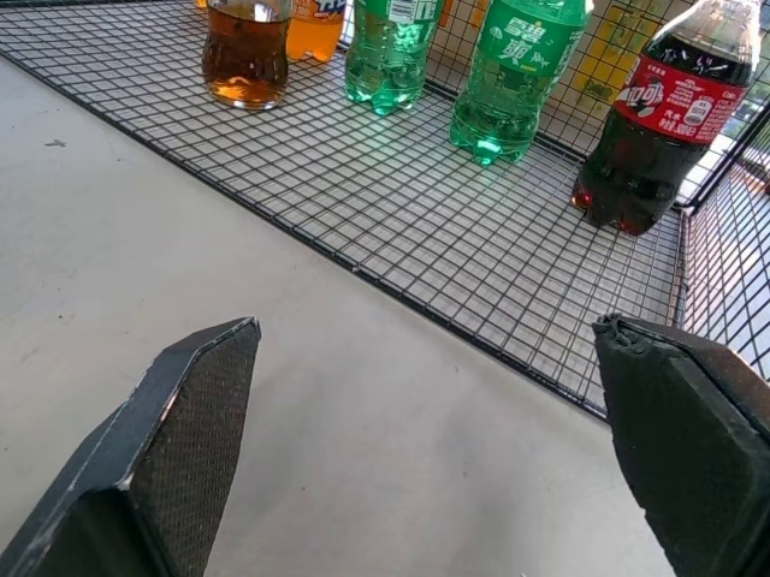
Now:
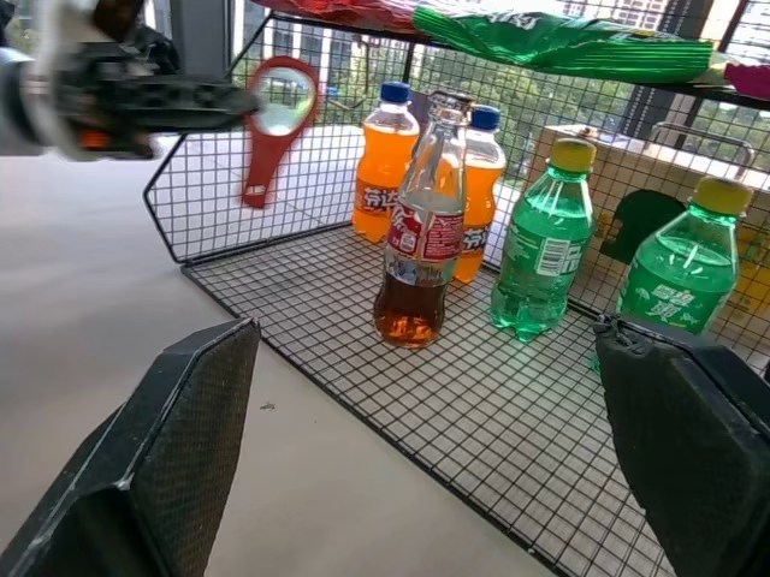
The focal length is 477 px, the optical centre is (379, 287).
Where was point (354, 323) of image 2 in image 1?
[181, 84]
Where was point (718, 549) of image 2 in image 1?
on the gripper
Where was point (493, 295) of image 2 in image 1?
[348, 62]
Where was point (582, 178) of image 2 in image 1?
out of view
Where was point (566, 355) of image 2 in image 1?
[423, 128]
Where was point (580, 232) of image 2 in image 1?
out of view
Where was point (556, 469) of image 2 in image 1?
[396, 212]
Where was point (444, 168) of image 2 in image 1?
out of view
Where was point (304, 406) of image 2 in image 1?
[104, 149]
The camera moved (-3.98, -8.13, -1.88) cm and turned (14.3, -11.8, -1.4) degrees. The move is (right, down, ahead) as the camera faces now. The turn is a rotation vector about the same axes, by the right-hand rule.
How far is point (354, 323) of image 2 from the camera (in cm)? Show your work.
In image 1: (181, 84)
Lens distortion: small
Without the rotation = (181, 84) rotated by (-14.3, 11.8, 1.4) degrees = (301, 218)
Shift in y = 218 − 323 = -105 px
Pixels from centre = 218 − 287 = -69 px
Depth = (focal length × move down − pixels from centre × move ahead) ÷ shift = (477 × (-8.13) − (-69) × (-1.88)) ÷ (-105) = (-3878.01 − 129.72) ÷ (-105) = -4007.73 ÷ (-105) = 38.2 cm
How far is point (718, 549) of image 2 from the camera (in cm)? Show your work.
In image 1: it moves with the camera, so can't triangulate
Depth ≈ 6.3 cm
